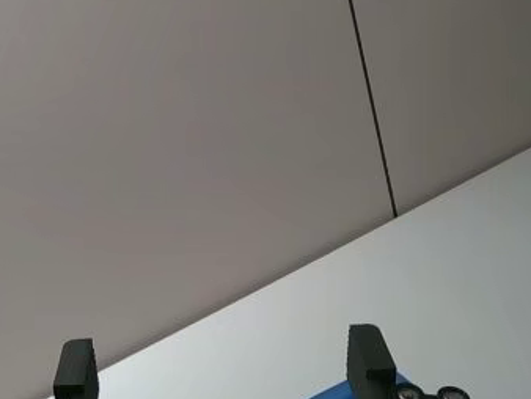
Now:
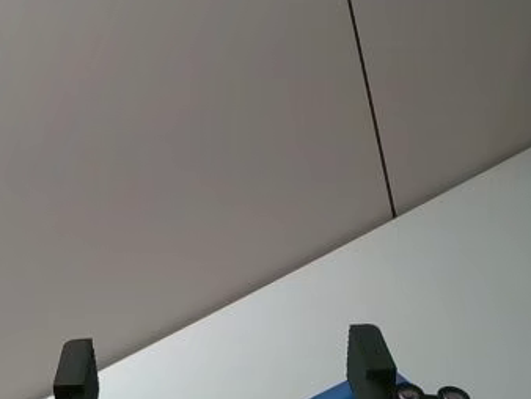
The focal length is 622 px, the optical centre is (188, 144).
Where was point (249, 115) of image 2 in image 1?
[249, 114]
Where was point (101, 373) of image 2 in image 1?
[101, 373]
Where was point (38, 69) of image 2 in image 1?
[38, 68]
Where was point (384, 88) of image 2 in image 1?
[385, 87]
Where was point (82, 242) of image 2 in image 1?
[82, 242]
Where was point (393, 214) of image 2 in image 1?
[394, 213]
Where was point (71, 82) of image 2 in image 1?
[71, 81]
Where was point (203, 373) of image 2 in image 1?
[204, 372]
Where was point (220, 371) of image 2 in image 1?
[221, 370]
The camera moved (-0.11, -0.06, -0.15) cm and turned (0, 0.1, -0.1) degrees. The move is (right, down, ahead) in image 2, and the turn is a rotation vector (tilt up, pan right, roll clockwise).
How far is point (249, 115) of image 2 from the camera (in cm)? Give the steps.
In image 1: (249, 114)
Lens distortion: small
With the camera's turn undone = (249, 114) rotated by (0, -0.1, 0.1) degrees = (248, 114)
Shift in x = 248 - 249 = -1 px, too small to triangulate
Depth ~ 60.0 cm
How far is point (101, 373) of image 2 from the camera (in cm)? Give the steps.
In image 1: (101, 373)
Lens distortion: small
With the camera's turn undone = (101, 373) rotated by (0, -0.1, 0.1) degrees = (99, 373)
Shift in x = 99 - 101 = -2 px, too small to triangulate
Depth ~ 56.4 cm
